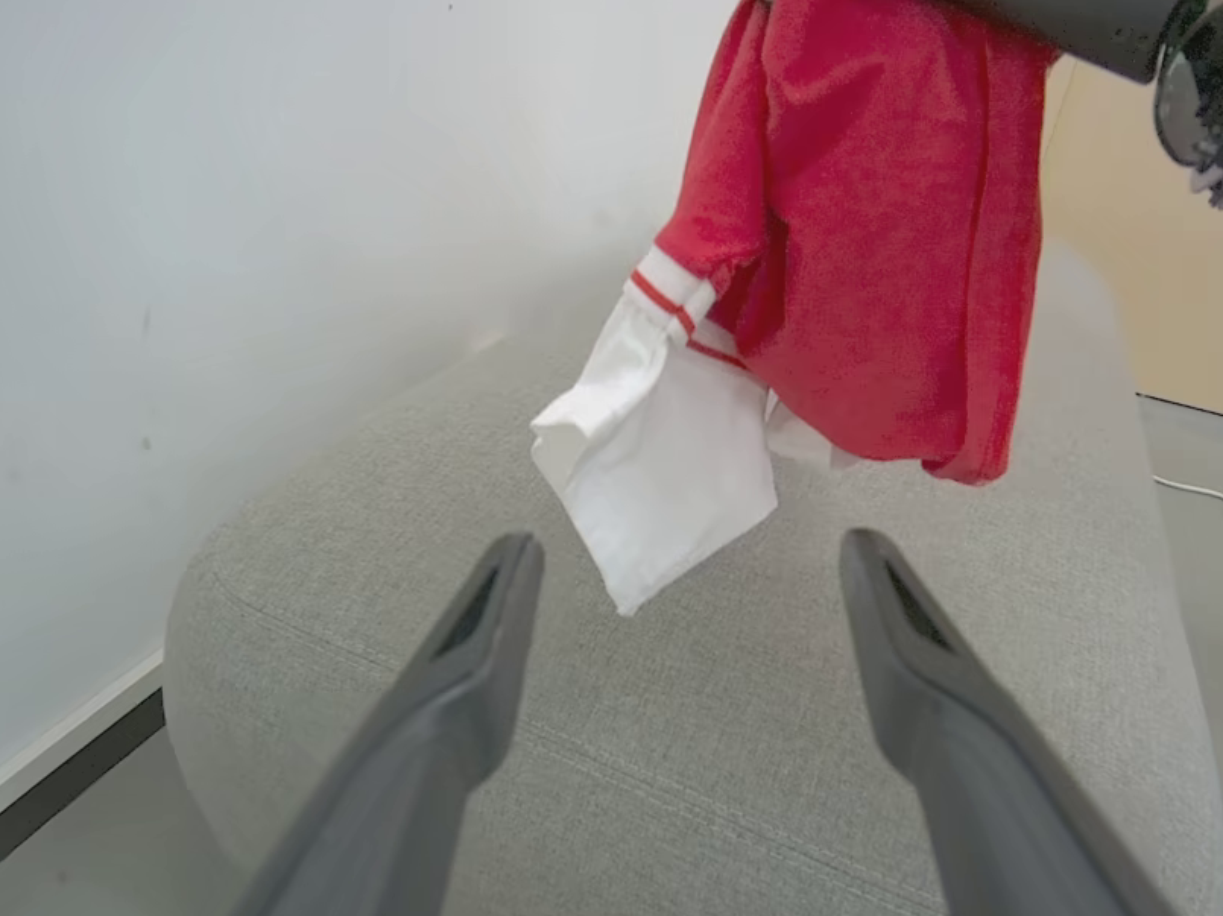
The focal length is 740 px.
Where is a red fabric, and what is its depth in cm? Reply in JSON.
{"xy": [851, 224], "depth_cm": 22.6}
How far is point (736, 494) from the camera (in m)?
0.288
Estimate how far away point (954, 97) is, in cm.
20.5
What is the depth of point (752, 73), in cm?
21.7
